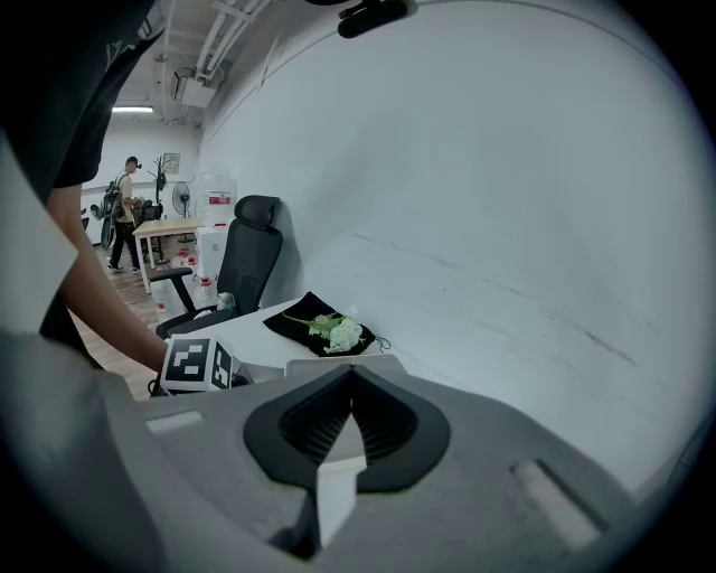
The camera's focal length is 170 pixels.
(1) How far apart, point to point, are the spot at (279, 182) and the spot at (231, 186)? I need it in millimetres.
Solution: 730
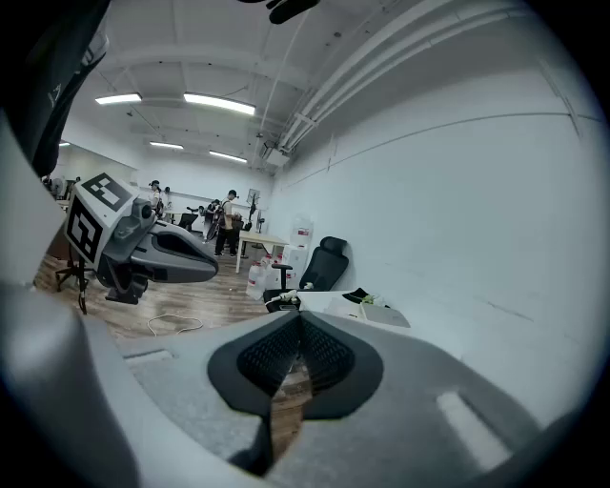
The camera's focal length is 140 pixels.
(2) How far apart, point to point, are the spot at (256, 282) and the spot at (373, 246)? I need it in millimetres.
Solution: 1723
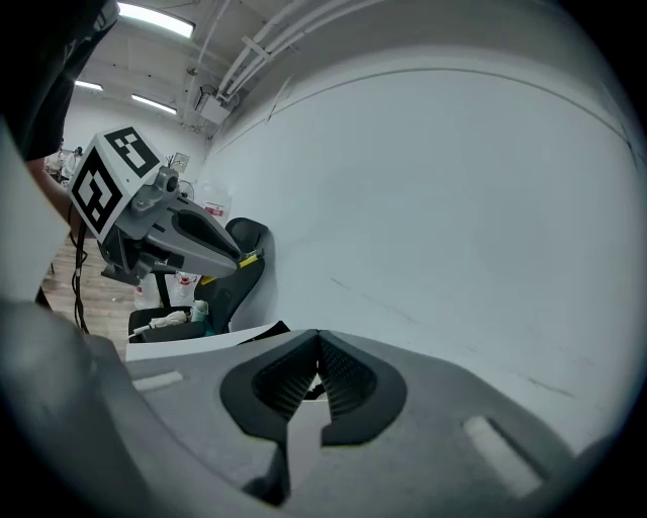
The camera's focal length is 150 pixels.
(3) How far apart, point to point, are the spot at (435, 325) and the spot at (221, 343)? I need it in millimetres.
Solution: 688
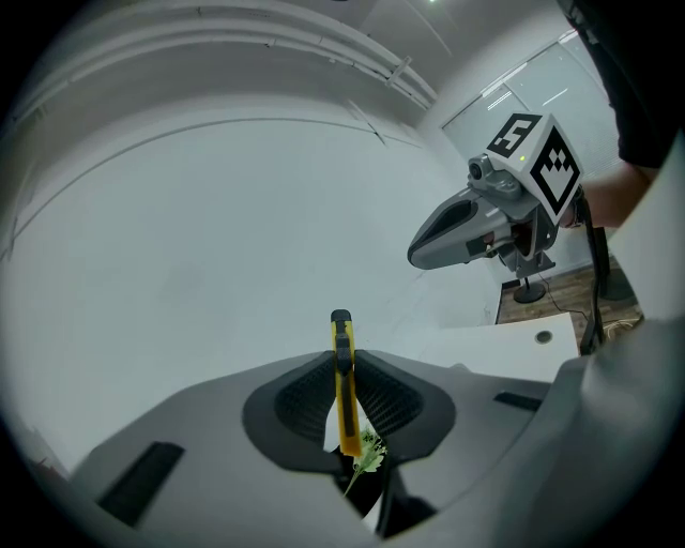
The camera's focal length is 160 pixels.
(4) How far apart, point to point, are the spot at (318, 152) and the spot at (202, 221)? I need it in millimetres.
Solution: 606
